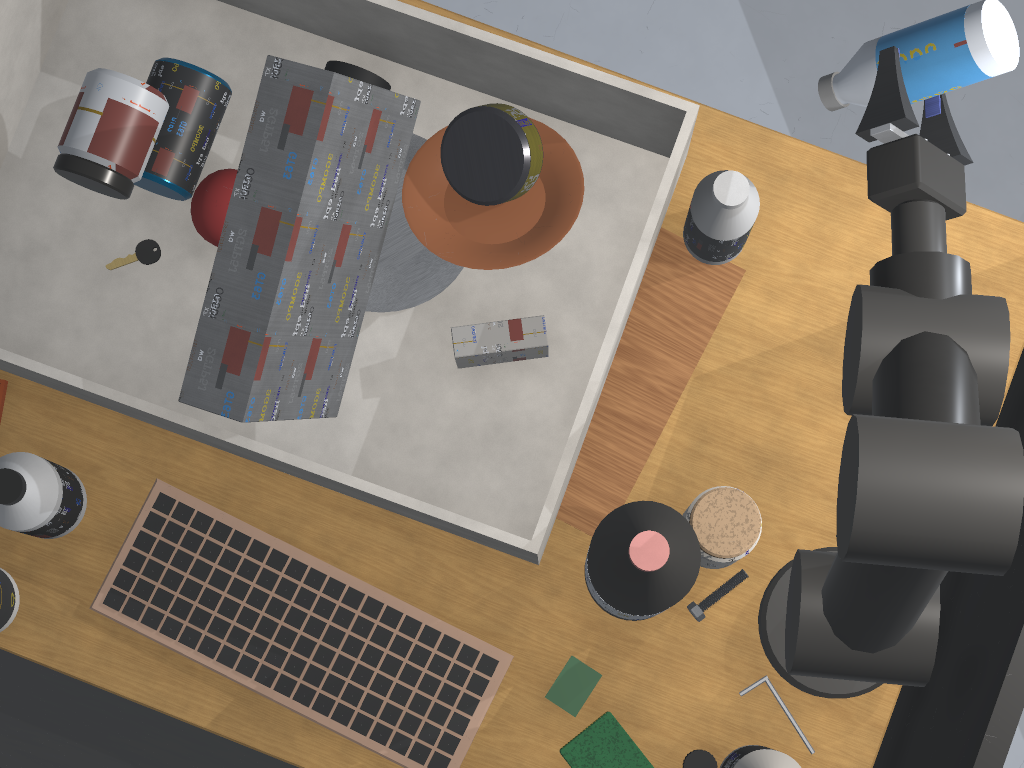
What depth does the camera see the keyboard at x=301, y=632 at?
1.85 m or so.
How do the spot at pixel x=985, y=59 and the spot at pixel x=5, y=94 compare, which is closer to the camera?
That's the spot at pixel x=985, y=59.
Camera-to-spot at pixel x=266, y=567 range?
It's about 1.86 m away.
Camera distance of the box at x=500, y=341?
About 1.83 m.
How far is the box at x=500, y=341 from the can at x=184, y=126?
Around 0.34 m.
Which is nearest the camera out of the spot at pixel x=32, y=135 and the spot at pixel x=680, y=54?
The spot at pixel x=32, y=135 is in front.
